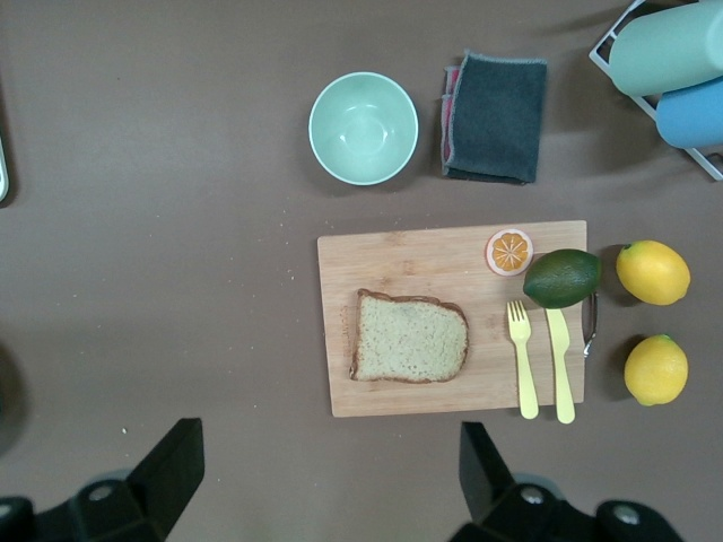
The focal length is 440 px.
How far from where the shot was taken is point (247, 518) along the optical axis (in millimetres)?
620

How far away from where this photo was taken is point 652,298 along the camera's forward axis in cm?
51.2

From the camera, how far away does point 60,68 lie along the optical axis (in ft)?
1.73

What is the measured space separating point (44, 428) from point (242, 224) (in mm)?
407

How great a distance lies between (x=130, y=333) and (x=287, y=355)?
212mm

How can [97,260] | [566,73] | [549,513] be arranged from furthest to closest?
[97,260], [566,73], [549,513]

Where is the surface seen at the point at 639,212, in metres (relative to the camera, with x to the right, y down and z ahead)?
(0.342, -0.074, 0.537)

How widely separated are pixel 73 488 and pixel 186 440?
2.143 feet

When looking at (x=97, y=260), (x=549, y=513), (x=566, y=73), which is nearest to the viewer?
(x=549, y=513)

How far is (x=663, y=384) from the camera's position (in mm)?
515

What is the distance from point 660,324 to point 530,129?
305 mm

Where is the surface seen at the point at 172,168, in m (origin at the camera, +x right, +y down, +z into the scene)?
(-0.240, -0.130, 0.543)

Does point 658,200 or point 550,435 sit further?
point 550,435

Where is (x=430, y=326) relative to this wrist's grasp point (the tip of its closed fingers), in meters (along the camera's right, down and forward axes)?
(0.093, 0.006, 0.373)

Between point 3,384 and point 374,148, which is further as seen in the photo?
point 3,384

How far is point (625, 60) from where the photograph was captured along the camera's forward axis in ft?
1.44

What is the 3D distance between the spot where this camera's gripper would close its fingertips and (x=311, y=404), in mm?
446

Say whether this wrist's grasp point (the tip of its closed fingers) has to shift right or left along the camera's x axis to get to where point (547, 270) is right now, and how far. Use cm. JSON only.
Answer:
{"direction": "right", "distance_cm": 21.6}

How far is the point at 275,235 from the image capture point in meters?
0.55

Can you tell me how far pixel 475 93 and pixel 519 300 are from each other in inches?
10.03

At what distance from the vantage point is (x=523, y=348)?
0.55 m

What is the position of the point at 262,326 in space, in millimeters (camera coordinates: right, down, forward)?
(-133, 71, 574)

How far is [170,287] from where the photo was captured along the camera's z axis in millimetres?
568

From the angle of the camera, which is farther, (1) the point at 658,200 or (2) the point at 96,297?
(2) the point at 96,297

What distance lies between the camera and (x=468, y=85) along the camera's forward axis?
19.73 inches

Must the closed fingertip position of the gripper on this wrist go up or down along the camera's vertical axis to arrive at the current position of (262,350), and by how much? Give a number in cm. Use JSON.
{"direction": "down", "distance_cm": 4.3}

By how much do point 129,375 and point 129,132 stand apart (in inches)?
12.54
